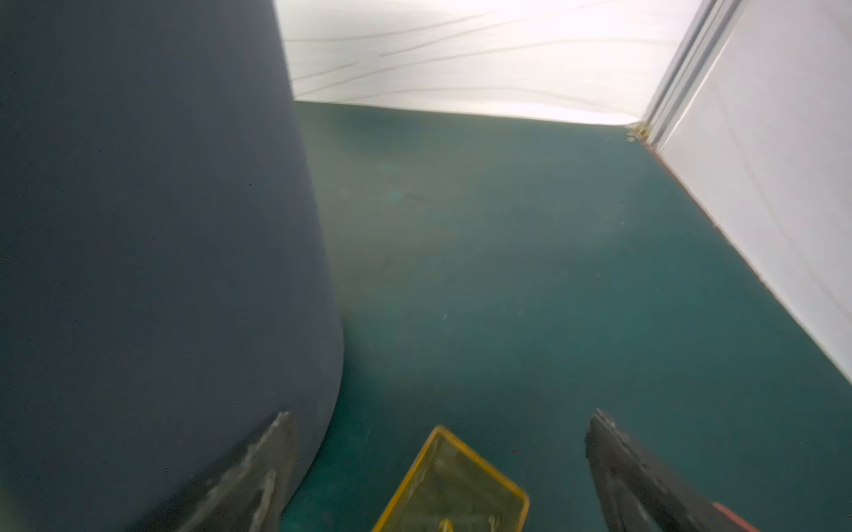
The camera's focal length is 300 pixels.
What left/right and up/down correction puts the yellow tray seen at (449, 483) dead ahead of the jaws? Use centimetres. Tell me briefly. -> About 0.5 cm to the right and 5.1 cm down.
Would the gripper still be short of the yellow tray seen at (449, 483) after advancing 2.3 cm in the direction it points? Yes or no? -> No
